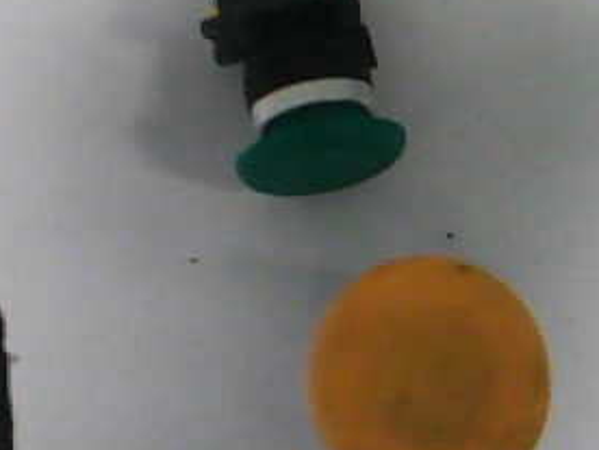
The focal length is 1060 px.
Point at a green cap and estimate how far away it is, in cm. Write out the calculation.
Location: (320, 148)
Endpoints: (237, 169), (403, 127)
Span in pixels = √((403 - 237)² + (169 - 127)²) = 171 px
Real span ≈ 3.8 cm
Depth = focal length · real span / span in pixels = 1060 · 3.8 / 171 = 23.6 cm
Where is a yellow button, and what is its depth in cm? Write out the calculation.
Location: (430, 359)
Endpoints: (311, 383), (547, 383)
Span in pixels = 547 - 311 = 236 px
Real span ≈ 3.8 cm
Depth = focal length · real span / span in pixels = 1060 · 3.8 / 236 = 17.1 cm
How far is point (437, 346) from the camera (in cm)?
16.9
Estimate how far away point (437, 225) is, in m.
0.25
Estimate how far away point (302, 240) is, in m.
0.25
